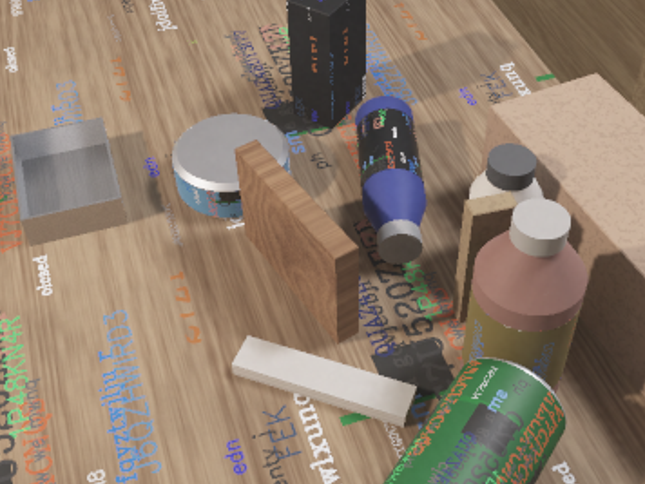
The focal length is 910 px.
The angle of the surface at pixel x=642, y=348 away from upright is 0 degrees.
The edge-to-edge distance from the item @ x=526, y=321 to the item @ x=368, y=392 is 0.031 m.
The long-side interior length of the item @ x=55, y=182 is 0.091 m.
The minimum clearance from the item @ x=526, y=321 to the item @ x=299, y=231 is 0.068 m.
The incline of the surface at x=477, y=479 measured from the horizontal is 21 degrees.
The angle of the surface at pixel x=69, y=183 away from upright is 90 degrees.
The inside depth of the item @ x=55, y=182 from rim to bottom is 0.024 m.
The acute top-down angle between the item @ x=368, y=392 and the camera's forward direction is 66 degrees.
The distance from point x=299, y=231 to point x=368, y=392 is 0.105 m.
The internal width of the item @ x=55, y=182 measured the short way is 0.065 m.
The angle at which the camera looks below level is 47 degrees.
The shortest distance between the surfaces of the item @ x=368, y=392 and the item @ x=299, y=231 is 0.020 m.
